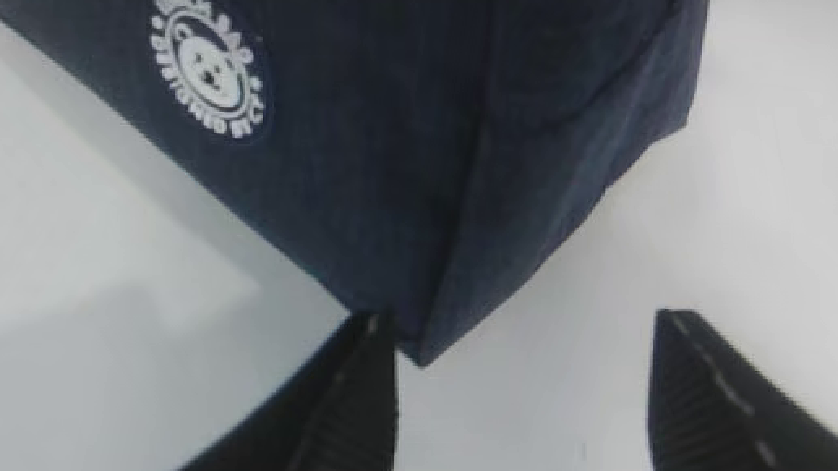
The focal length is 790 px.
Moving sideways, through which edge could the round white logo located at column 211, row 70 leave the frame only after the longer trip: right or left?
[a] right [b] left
[a] right
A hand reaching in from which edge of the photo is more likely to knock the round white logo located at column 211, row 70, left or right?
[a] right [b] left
[b] left
